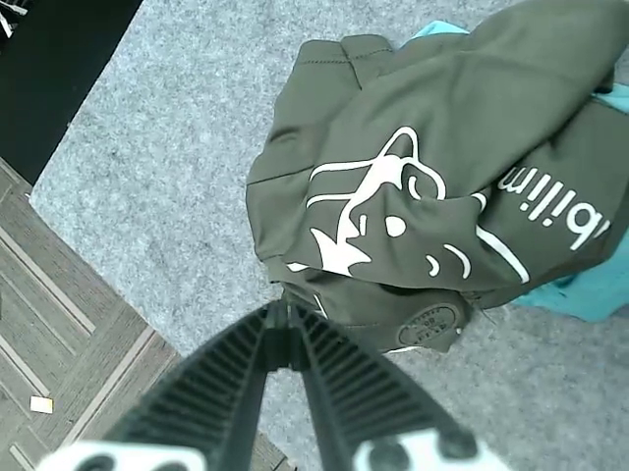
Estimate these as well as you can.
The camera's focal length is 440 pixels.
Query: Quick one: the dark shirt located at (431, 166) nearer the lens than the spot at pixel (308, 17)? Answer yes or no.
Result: yes
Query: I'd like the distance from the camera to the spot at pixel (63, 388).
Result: About 1191mm.
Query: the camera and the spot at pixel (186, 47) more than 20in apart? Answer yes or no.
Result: no
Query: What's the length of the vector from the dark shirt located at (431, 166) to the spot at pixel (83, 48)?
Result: About 740mm.
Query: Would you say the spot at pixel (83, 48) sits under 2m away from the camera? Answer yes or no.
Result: yes
